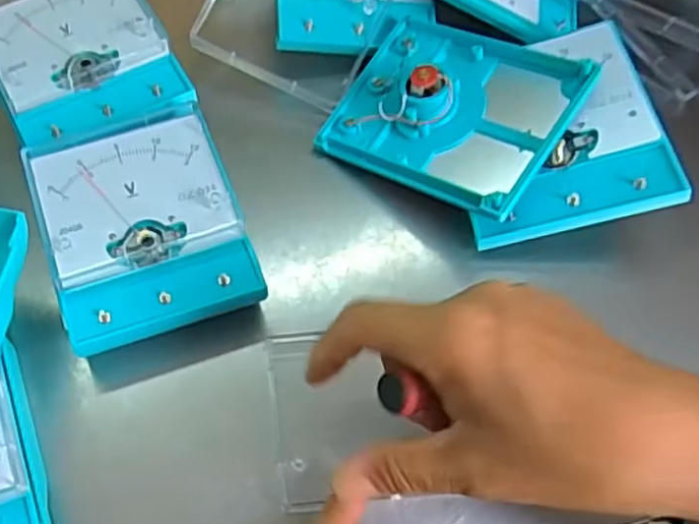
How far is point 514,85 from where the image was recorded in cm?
40.1

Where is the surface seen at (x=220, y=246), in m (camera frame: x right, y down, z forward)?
(-0.066, -0.008, 0.334)

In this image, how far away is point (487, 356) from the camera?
23.1 centimetres

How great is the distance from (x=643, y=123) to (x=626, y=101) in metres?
0.02

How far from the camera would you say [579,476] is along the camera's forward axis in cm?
22.0

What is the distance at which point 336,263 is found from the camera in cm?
37.1

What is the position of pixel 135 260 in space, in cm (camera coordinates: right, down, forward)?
(-10.6, -0.1, 32.2)

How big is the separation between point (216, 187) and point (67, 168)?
80 millimetres

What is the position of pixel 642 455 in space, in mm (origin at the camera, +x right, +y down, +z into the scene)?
(83, 58, 217)

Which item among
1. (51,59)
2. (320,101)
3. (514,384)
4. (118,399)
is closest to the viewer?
(514,384)

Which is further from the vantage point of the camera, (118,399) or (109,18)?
(109,18)

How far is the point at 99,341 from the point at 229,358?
0.07 m

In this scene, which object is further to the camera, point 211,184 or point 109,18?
point 109,18

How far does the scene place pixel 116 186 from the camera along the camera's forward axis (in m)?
0.34

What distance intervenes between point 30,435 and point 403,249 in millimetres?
215

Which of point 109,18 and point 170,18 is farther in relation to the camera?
point 170,18

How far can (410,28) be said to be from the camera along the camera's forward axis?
0.42 metres

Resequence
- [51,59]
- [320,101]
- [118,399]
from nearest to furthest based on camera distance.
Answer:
1. [118,399]
2. [51,59]
3. [320,101]

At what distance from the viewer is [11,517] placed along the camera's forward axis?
0.26 metres

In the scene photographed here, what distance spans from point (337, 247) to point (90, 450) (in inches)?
6.64

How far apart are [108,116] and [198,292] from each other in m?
0.12

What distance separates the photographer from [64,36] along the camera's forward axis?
0.38 metres

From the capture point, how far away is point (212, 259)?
1.082 ft
